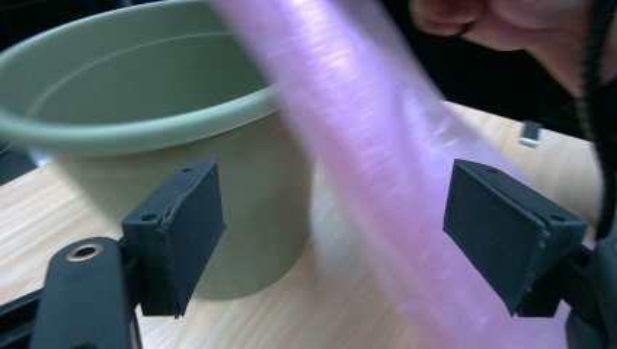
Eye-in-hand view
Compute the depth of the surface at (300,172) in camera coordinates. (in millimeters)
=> 229
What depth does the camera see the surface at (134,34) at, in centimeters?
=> 27.5
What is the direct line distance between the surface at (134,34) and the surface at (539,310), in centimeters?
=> 32.8
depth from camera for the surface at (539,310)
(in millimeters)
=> 72
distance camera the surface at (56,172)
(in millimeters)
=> 421
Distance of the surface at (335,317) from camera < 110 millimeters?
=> No
